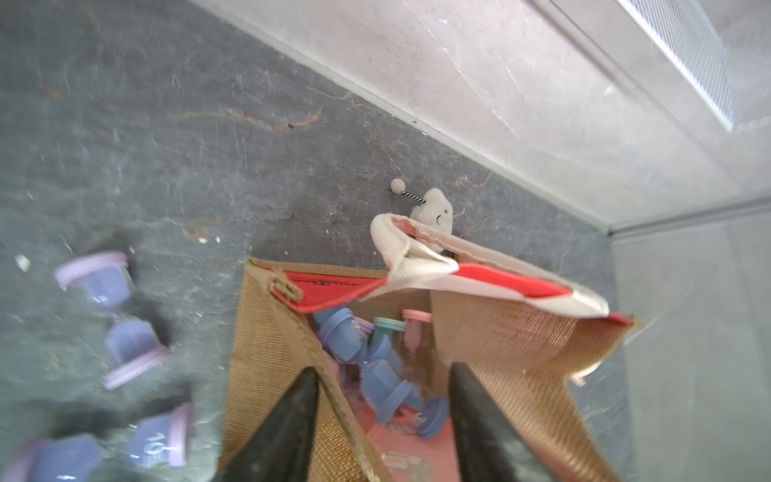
If the hand keeps moving straight where it points, how far until the fingertips are level with the plush doll at (432,213), in centimeters? A rough figure will do.
Answer: 30 centimeters
How big is the sideways gap from the hand to the plush doll at (432,213), and which way, in centimeters? A rough figure will do.
Answer: 7 centimeters to the right
